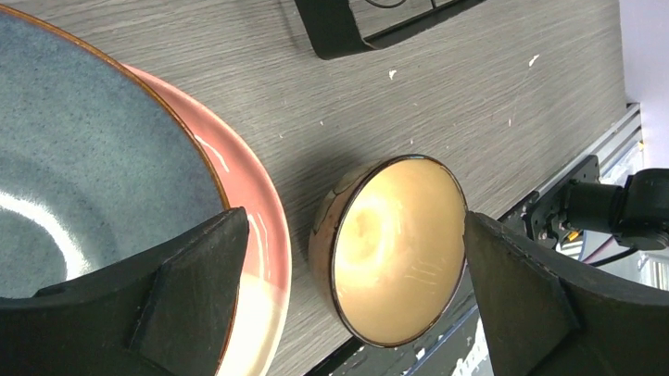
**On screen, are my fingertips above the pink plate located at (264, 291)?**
Yes.

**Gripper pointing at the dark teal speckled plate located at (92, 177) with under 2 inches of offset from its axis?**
no

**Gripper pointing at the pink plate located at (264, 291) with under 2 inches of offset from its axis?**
no

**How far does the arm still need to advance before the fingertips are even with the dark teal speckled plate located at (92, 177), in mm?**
Roughly 17 millimeters.

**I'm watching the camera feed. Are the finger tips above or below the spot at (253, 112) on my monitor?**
In the image, the finger tips are below the spot at (253, 112).

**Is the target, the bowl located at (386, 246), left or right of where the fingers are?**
The bowl located at (386, 246)? right.

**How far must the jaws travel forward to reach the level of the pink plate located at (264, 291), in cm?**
0.5 centimeters more.

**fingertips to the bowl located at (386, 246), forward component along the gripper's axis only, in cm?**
Still 7.2 centimeters.

